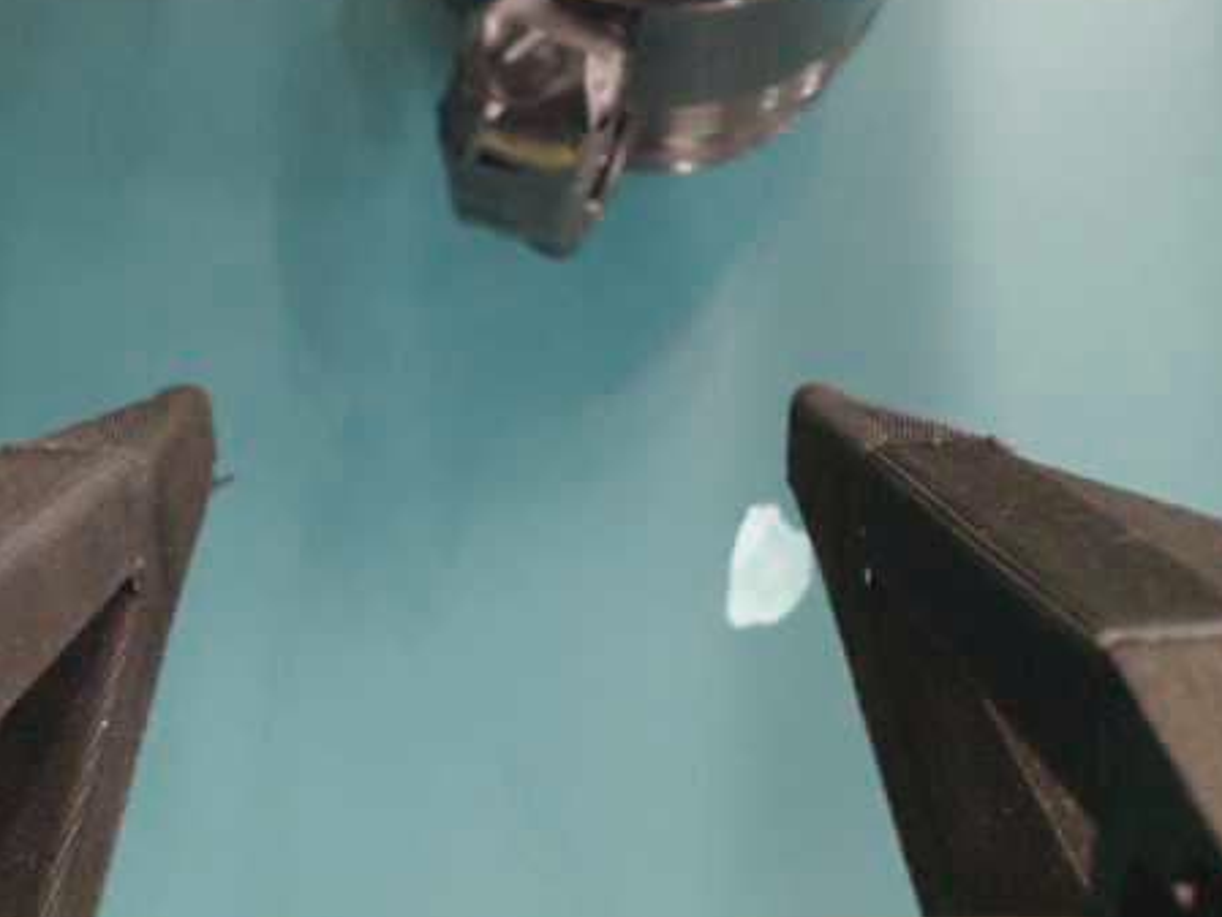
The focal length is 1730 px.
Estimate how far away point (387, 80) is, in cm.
28.6
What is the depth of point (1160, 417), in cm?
26.4
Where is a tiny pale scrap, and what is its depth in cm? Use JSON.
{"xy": [768, 570], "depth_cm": 26.0}
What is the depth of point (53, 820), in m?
0.13
